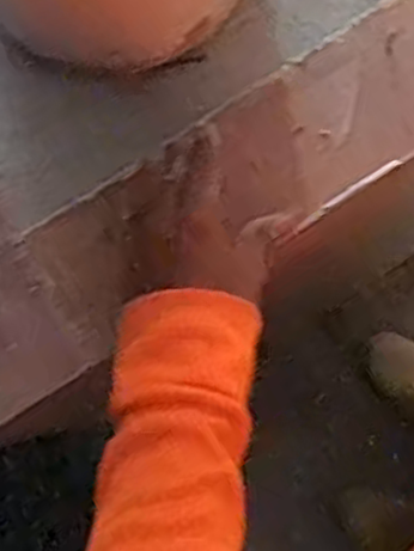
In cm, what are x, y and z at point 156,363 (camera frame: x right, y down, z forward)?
(-2.7, 4.7, 48.2)

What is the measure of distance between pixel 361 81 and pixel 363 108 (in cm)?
1.9

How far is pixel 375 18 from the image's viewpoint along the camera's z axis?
583 millimetres

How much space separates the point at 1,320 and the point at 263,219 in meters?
0.194

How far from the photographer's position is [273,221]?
1.828ft

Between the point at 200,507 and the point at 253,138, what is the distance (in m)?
0.261

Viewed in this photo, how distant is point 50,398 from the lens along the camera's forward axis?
598mm

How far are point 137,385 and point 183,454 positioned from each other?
2.03 inches

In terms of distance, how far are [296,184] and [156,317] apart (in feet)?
0.496

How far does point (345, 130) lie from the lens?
1.938ft

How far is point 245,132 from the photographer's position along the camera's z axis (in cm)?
58.8

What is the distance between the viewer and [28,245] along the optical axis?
61.5 cm

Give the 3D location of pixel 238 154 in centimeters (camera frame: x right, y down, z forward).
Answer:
(2.2, -8.4, 58.6)

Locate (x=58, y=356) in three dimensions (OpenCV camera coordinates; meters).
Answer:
(-0.101, 0.053, 0.610)

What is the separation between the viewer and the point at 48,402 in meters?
0.597

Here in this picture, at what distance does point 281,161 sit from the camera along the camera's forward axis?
590 mm

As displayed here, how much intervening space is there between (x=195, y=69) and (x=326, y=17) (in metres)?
0.106

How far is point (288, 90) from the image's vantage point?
0.592 m
